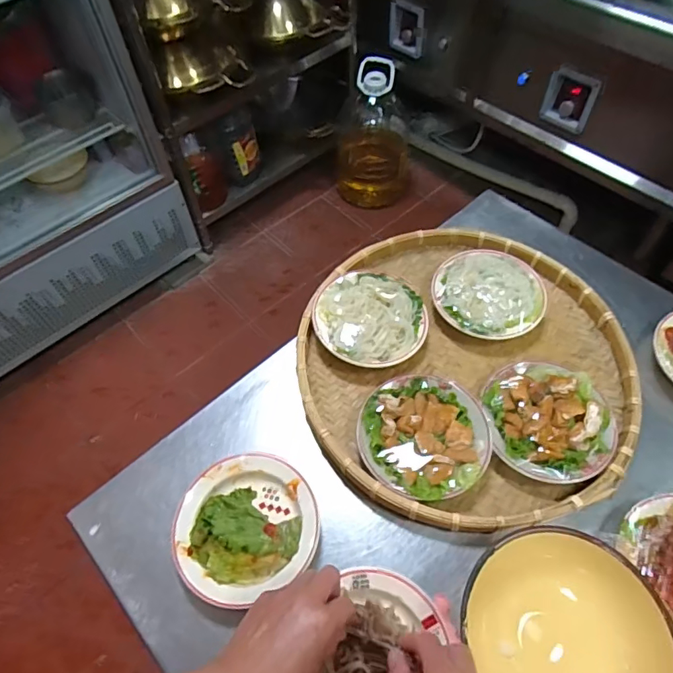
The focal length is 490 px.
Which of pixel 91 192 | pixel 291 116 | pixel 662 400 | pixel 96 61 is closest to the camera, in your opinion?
pixel 662 400

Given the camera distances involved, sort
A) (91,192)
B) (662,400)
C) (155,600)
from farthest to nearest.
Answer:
1. (91,192)
2. (662,400)
3. (155,600)

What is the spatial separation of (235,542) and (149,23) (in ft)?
3.518

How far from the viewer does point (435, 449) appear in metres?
0.537

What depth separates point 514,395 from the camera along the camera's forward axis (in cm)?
55.9

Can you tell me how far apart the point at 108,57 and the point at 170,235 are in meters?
0.465

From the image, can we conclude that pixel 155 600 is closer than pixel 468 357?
Yes

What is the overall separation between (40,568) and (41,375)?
48.5cm

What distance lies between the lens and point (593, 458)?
1.737ft

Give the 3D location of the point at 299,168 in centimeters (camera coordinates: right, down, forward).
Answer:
(-12.0, -54.7, 158.7)

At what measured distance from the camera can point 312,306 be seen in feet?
2.093

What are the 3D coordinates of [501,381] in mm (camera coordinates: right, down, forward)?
(193, 53, 570)

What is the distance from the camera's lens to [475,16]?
3.996 ft

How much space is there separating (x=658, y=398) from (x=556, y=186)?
1.093 metres

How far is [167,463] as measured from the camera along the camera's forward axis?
57.2 centimetres

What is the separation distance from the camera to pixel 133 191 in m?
1.204

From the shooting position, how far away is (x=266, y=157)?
1.687 metres

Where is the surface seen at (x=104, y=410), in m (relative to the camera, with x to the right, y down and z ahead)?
(-0.625, 0.198, 1.309)

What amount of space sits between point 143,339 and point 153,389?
197 mm

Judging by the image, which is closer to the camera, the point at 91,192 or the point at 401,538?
the point at 401,538

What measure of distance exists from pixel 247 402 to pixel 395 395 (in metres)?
0.188

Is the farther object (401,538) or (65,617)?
(65,617)

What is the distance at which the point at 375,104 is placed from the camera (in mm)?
1390
